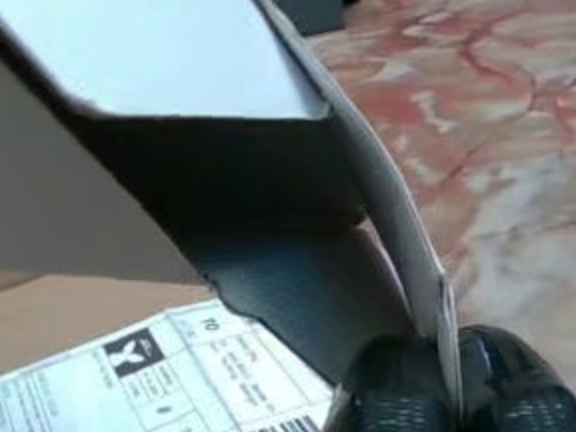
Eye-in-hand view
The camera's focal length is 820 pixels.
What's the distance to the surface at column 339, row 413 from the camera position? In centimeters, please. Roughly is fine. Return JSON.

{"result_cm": 7}

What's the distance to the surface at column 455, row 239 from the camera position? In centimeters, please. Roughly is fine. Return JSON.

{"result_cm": 32}

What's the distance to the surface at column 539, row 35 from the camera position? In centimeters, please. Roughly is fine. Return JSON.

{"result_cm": 56}

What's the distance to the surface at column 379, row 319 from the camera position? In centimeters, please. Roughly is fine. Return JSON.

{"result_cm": 12}

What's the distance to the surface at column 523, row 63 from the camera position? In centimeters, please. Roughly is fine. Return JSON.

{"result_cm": 51}

